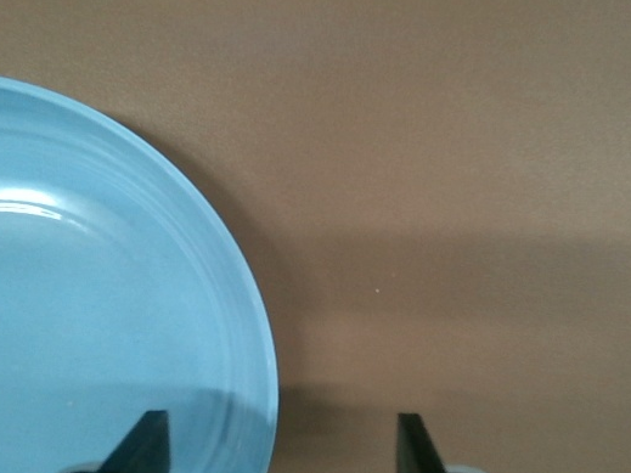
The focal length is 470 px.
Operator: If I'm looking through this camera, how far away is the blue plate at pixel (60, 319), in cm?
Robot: The camera is 17.0 cm from the blue plate at pixel (60, 319).
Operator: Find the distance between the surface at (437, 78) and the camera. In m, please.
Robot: The surface at (437, 78) sits about 0.169 m away.
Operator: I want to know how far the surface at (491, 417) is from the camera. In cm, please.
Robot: It's 18.0 cm away.
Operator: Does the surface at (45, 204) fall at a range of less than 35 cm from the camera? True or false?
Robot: True
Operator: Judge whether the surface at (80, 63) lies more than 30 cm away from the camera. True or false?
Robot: False
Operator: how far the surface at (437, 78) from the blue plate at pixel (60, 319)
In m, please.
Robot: Around 0.161 m.
